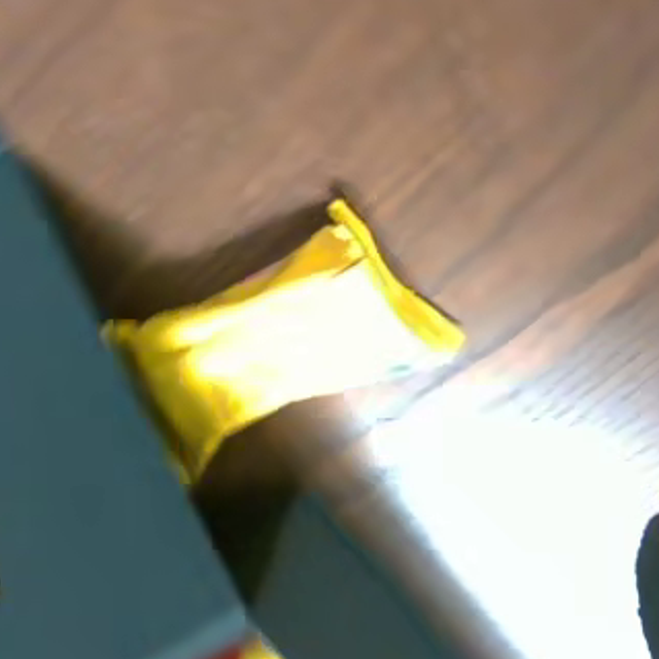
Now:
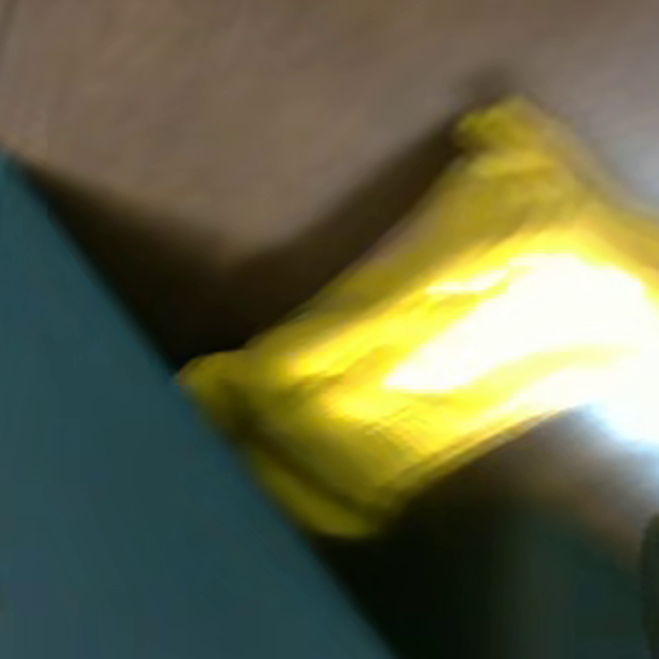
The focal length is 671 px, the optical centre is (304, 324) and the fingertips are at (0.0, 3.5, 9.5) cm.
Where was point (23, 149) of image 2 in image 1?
[28, 143]
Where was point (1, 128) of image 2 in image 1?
[17, 125]
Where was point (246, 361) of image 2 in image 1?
[145, 329]
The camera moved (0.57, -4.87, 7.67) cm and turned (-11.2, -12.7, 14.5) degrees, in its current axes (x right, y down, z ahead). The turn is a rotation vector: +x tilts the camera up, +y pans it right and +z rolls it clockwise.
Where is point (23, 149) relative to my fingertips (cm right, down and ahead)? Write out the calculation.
In image 1: (28, 143)
Lens distortion: small
Corrected for the turn = (28, 143) rotated by (11.2, 12.7, -14.5) degrees = (126, 71)
Disparity in x = 126 - 23 = 103 px
Pixels from centre = 126 - 304 = -178 px
Depth = (focal length * move right - pixels from centre * move ahead) / disparity = (671 * 0.57 - (-178) * 7.67) / 103 = (382.47 - (-1365.26)) / 103 = 1747.73 / 103 = 17.0 cm
Right of the camera = (x - centre x) * depth / focal length = (23 - 304) * 17.0 / 671 = -7.1 cm
Down from the camera = (y - centre y) * depth / focal length = (149 - 324) * 17.0 / 671 = -4.4 cm
From the fingertips = (right, down, depth) - fingertips = (-7.1, -4.4, 17.0) - (0.0, 3.5, 9.5) = (-7.1, -7.9, 7.5) cm
Would the fingertips close on that exact spot? no
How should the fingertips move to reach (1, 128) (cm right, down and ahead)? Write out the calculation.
In image 1: (17, 125)
Lens distortion: small
Corrected for the turn = (17, 125) rotated by (11.2, 12.7, -14.5) degrees = (111, 56)
Disparity in x = 111 - 1 = 110 px
Pixels from centre = 111 - 304 = -193 px
Depth = (focal length * move right - pixels from centre * move ahead) / disparity = (671 * 0.57 - (-193) * 7.67) / 110 = (382.47 - (-1480.31)) / 110 = 1862.78 / 110 = 16.9 cm
Right of the camera = (x - centre x) * depth / focal length = (1 - 304) * 16.9 / 671 = -7.6 cm
Down from the camera = (y - centre y) * depth / focal length = (128 - 324) * 16.9 / 671 = -4.9 cm
From the fingertips = (right, down, depth) - fingertips = (-7.6, -4.9, 16.9) - (0.0, 3.5, 9.5) = (-7.6, -8.4, 7.4) cm
Would the fingertips close on that exact spot? no
